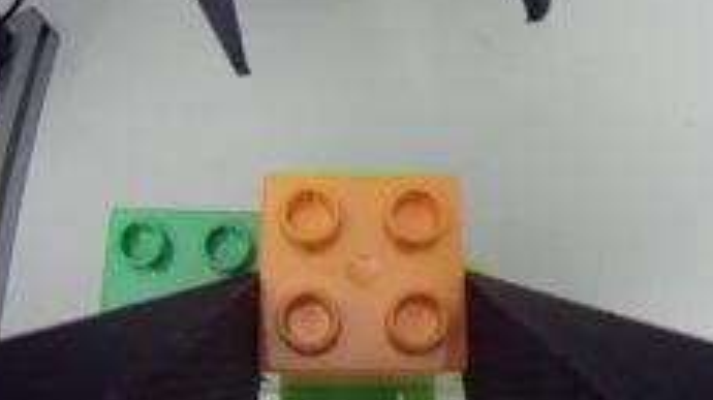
**Question:** Does the orange brick surpass 76 mm in width? Yes or no?
**Answer:** no

**Question:** how far away is the orange brick from the camera in this shot
Roughly is fine.
**Answer:** about 111 mm

